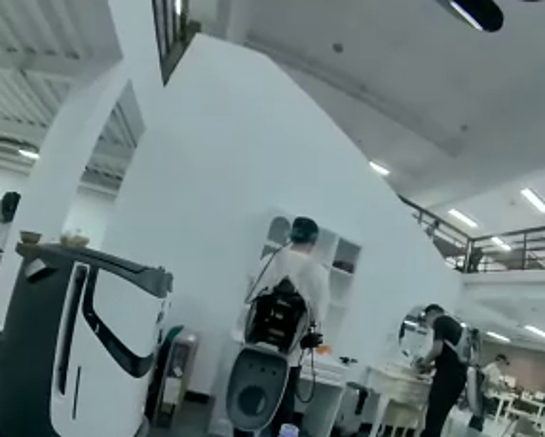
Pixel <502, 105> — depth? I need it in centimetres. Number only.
464

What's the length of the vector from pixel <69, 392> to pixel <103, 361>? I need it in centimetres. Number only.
20

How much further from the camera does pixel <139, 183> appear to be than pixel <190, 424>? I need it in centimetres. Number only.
85

